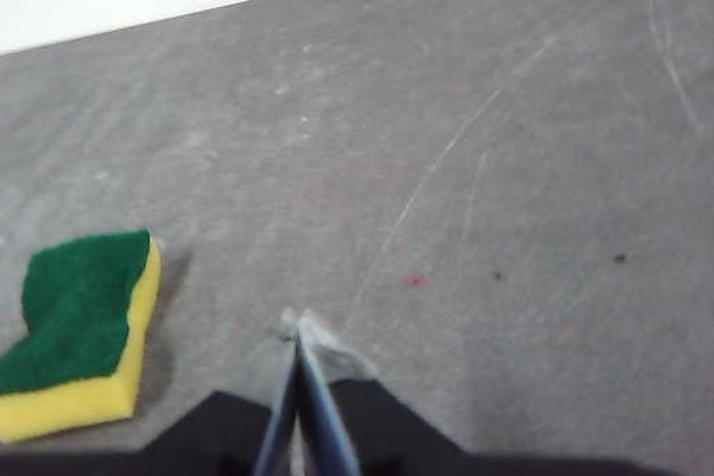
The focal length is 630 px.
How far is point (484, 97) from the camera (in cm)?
43.0
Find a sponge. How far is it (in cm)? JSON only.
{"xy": [81, 331], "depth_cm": 28.2}
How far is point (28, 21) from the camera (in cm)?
79.6
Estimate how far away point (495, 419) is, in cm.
23.3
